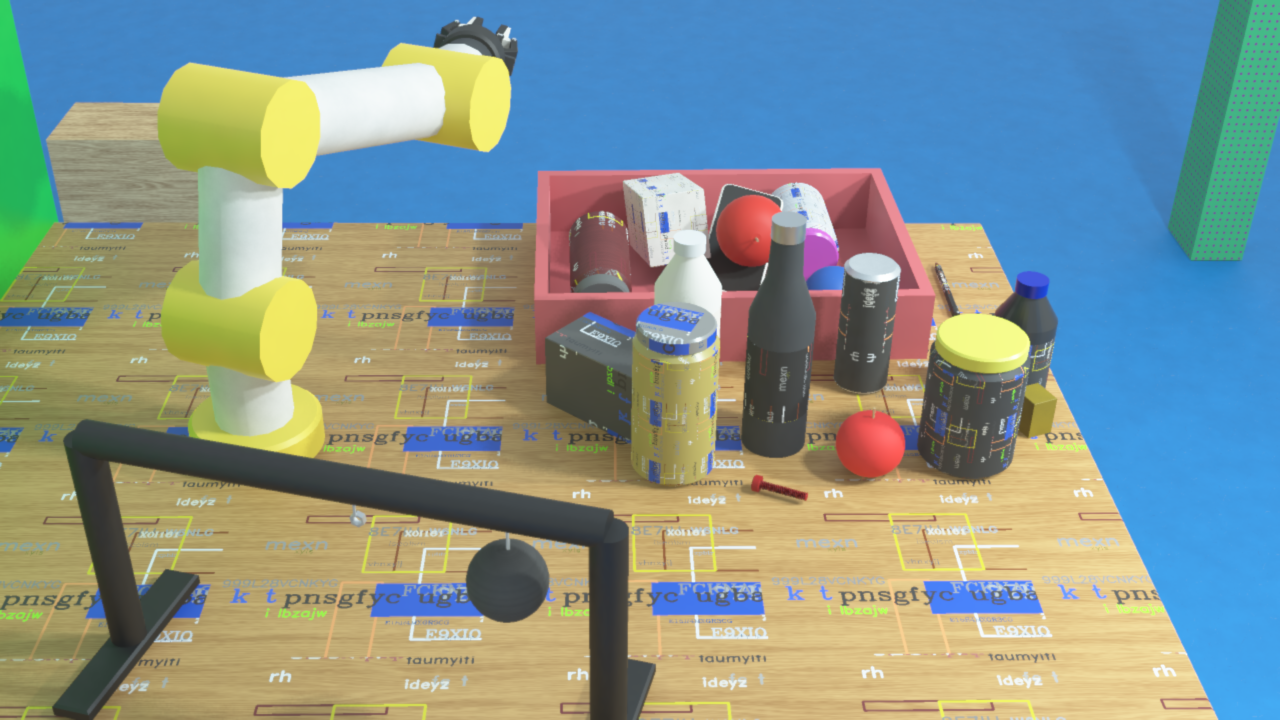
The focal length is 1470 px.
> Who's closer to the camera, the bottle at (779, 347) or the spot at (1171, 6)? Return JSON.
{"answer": "bottle at (779, 347)"}
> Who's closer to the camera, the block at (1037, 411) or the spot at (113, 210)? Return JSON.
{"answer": "block at (1037, 411)"}
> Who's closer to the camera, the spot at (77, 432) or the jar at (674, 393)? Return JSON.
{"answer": "spot at (77, 432)"}
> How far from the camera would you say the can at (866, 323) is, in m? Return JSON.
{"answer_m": 1.40}
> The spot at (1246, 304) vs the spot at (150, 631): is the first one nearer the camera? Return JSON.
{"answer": false}
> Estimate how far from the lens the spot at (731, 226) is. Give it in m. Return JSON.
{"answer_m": 1.54}
